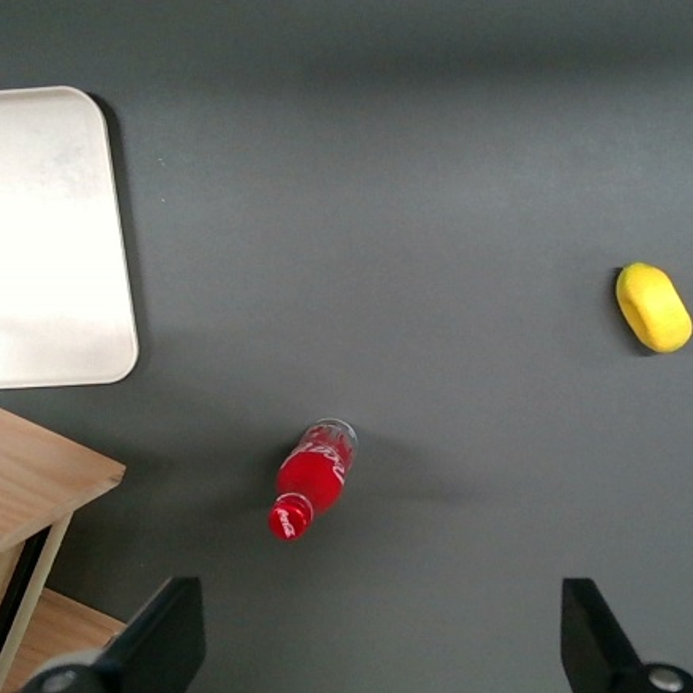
Is it untrue that the yellow lemon is not left of the red bottle at pixel (x=313, y=474)?
Answer: No.
Which object has less sideways clearance from the picture's right border, the red bottle at pixel (x=313, y=474) or the yellow lemon?
Answer: The yellow lemon.
